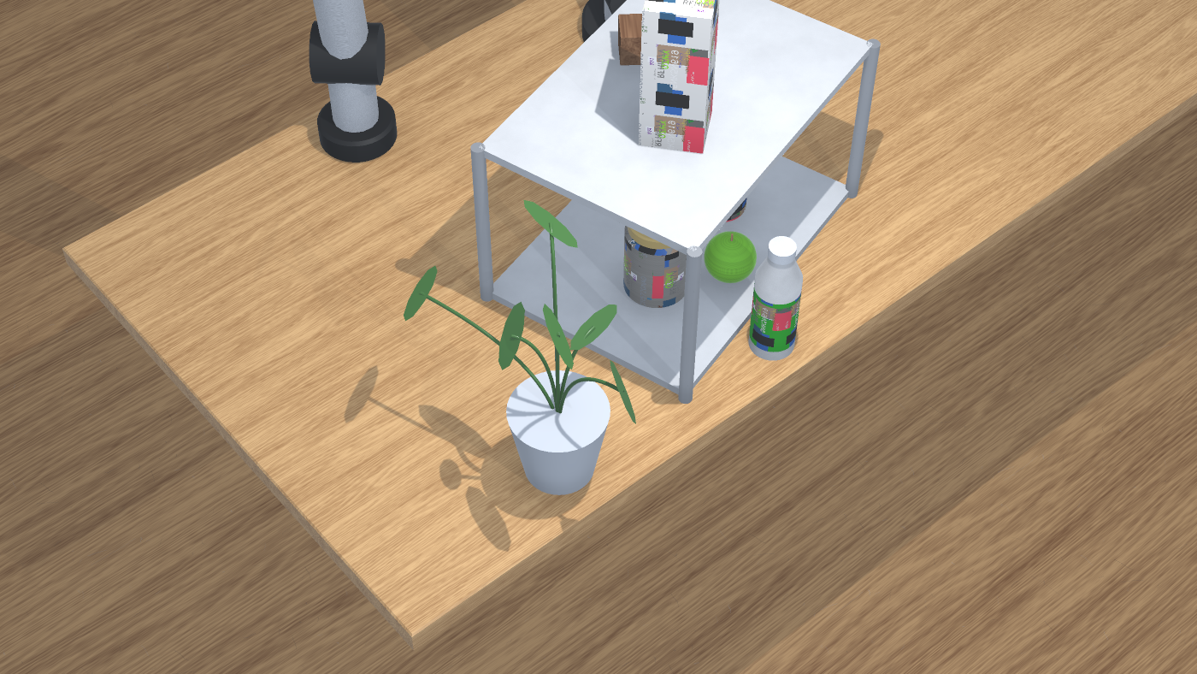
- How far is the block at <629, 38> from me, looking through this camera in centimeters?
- around 204 cm
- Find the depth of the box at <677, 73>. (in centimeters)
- around 190 cm
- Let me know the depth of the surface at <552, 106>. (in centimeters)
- around 203 cm
